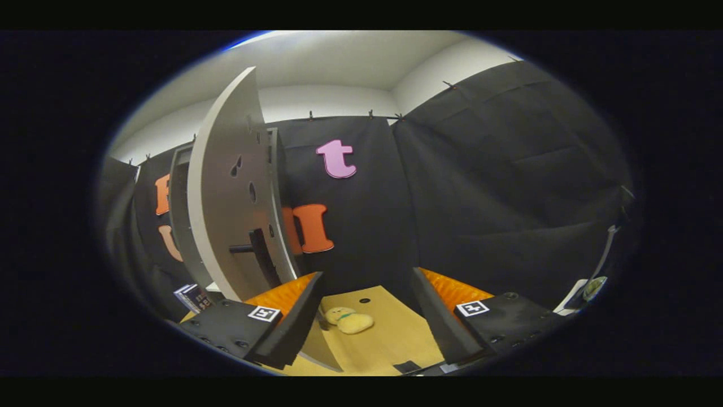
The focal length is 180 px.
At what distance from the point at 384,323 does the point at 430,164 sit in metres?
0.906

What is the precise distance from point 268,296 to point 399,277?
1.016 meters

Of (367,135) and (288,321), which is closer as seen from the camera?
(288,321)

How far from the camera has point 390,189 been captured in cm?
100.5

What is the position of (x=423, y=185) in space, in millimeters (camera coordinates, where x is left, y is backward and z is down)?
(-309, -961, -160)

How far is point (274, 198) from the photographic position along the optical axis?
440mm

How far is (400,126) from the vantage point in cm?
103.2

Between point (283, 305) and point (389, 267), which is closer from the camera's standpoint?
point (283, 305)

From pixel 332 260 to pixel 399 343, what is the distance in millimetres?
579

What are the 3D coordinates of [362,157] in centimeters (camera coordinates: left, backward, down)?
(1.8, -98.0, -33.7)

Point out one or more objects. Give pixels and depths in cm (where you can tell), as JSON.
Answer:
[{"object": "tabletop", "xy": [390, 333], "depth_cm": 58.1}, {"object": "dark handle", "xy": [257, 249]}, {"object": "small yellow soft toy", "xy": [351, 320], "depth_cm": 63.8}]

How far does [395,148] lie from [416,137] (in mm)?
148

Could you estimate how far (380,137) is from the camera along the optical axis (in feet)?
3.333

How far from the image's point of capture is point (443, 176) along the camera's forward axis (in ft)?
2.798

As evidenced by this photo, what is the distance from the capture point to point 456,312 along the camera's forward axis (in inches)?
3.02

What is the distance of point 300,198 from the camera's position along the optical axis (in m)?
0.880

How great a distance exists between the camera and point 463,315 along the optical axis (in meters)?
0.070
